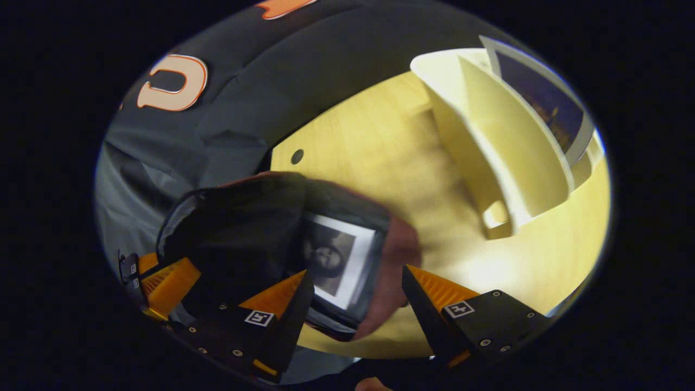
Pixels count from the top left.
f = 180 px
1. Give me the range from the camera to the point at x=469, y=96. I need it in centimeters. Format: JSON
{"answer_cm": 17.3}
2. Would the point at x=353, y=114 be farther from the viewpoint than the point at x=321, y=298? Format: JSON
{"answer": true}
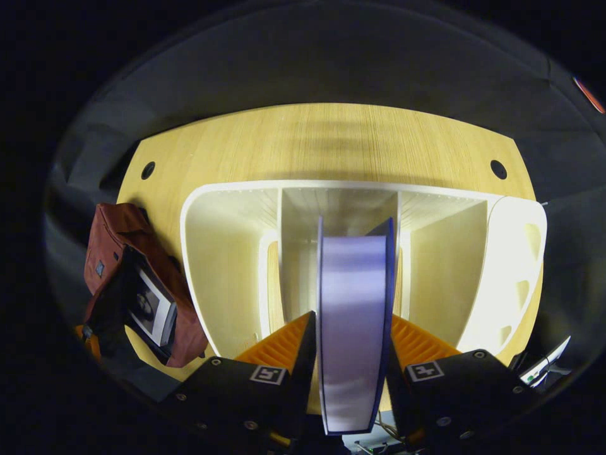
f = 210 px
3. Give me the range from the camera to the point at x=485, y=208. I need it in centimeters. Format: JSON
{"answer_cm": 11.9}
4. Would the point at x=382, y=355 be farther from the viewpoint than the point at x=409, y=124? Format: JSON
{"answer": false}
